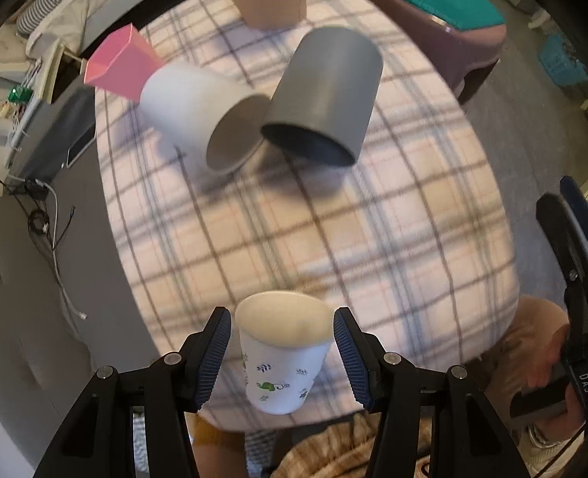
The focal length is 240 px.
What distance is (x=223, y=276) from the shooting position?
8.03 inches

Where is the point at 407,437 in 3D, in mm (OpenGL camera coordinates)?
(29, -48, -39)

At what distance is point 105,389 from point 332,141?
0.668 ft

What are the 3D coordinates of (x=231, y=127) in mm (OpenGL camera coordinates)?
(-49, 91, -174)

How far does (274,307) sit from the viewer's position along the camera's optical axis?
0.148 metres

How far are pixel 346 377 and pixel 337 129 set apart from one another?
20.3 centimetres

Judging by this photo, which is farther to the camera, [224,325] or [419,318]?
[419,318]

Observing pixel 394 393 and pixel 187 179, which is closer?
pixel 394 393

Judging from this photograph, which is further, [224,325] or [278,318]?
[278,318]

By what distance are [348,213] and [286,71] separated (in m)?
0.118

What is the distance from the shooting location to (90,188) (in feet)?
1.479

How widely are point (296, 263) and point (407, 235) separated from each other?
9.6 cm

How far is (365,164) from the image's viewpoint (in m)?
0.186

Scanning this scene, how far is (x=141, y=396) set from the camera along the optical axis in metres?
0.055

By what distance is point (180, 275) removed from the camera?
0.209 meters

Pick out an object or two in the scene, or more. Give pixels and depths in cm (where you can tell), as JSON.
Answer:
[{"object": "grey cup", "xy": [325, 98], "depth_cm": 12.3}, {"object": "white cup", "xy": [201, 114], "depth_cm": 13.1}, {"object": "pink cup", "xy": [122, 65]}, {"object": "plaid-covered table", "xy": [367, 237], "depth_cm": 18.8}]

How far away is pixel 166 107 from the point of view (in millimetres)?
138

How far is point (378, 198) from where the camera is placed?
0.186 metres
